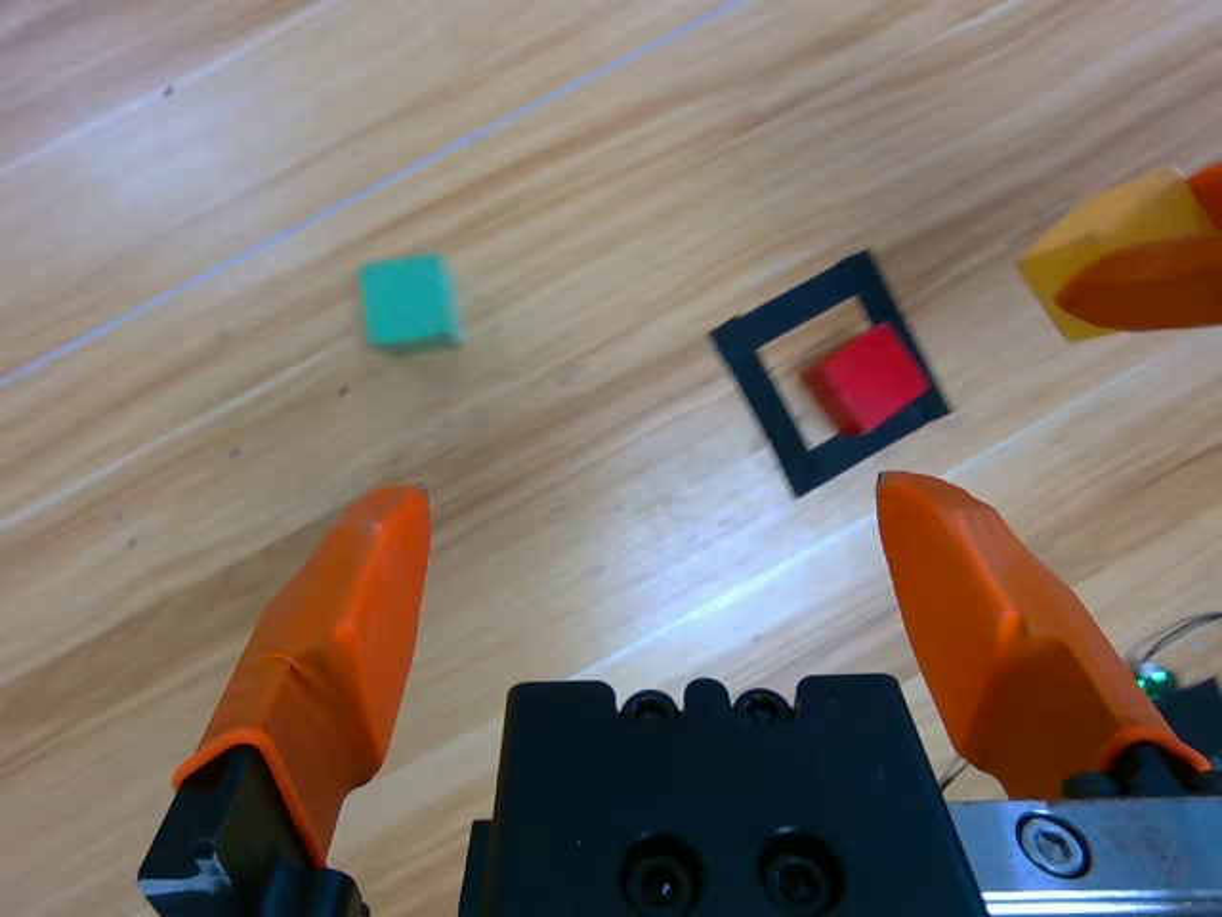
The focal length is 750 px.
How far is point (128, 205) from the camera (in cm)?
39.9
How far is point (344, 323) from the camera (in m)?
0.404
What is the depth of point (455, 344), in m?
0.395
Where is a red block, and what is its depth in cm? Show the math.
Location: (871, 377)
Opposite edges: (844, 346), (891, 416)
Apparent size = sqrt((891 - 844)^2 + (416 - 346)^2) = 84 px
Actual size ≈ 4.2 cm
Distance = focal length * actual size / apparent size = 750 * 4.2 / 84 = 37.5 cm
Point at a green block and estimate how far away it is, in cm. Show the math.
Location: (409, 295)
Opposite edges: (366, 309), (455, 298)
Apparent size = sqrt((455 - 366)^2 + (309 - 298)^2) = 90 px
Actual size ≈ 4.3 cm
Distance = focal length * actual size / apparent size = 750 * 4.3 / 90 = 35.8 cm
